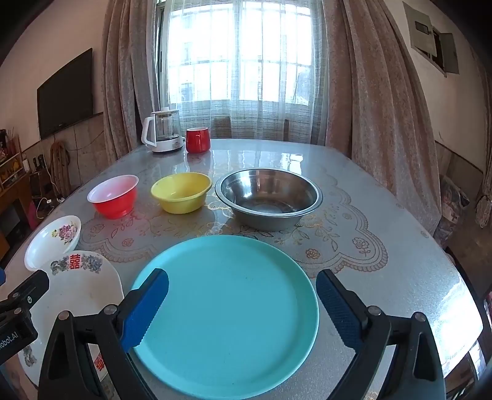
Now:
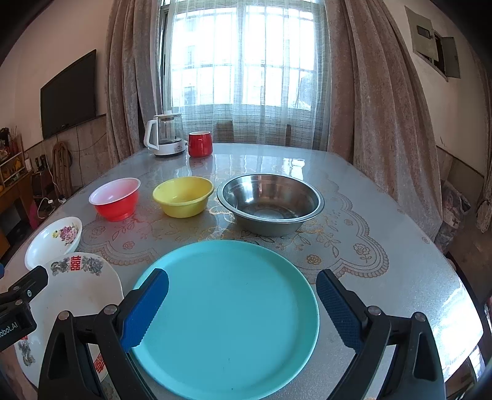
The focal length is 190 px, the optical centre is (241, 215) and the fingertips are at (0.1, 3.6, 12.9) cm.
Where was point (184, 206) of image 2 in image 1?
[182, 202]
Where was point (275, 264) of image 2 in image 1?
[274, 259]
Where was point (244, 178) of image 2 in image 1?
[242, 172]
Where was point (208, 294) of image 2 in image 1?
[207, 289]
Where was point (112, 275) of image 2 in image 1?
[111, 272]
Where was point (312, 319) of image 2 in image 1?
[311, 314]
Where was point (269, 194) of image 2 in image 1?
[267, 189]
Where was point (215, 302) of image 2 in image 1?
[215, 297]
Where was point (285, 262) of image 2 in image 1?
[284, 257]
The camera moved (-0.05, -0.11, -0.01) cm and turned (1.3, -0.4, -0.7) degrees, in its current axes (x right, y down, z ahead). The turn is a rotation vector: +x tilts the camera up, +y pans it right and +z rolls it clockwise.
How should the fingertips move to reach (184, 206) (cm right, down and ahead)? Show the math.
Match in image 1: (182, 202)
Lens distortion: small
Corrected for the turn = (182, 202) rotated by (-1.3, 0.4, 0.7) degrees = (184, 206)
Parallax in x = 184 - 184 = 0 px, too small to triangulate
Estimated depth ≈ 30.0 cm
Right of the camera ≈ -9.4 cm
Down from the camera ≈ -1.3 cm
Offset = (right, down, depth) - fingertips = (-9.4, -1.3, 30.0) - (0.1, 3.6, 12.9) = (-9.5, -4.9, 17.1) cm
Is that point where the fingertips would close? no
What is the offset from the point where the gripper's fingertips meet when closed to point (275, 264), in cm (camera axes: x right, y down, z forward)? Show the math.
Match in image 1: (274, 259)
Lens distortion: small
Corrected for the turn = (274, 259) rotated by (-1.3, 0.4, 0.7) degrees = (275, 264)
Parallax in x = 275 - 275 = 0 px, too small to triangulate
Estimated depth ≈ 23.6 cm
Right of the camera ≈ 4.3 cm
Down from the camera ≈ 6.4 cm
Offset = (right, down, depth) - fingertips = (4.3, 6.4, 23.6) - (0.1, 3.6, 12.9) = (4.2, 2.8, 10.7) cm
Is that point where the fingertips would close? no
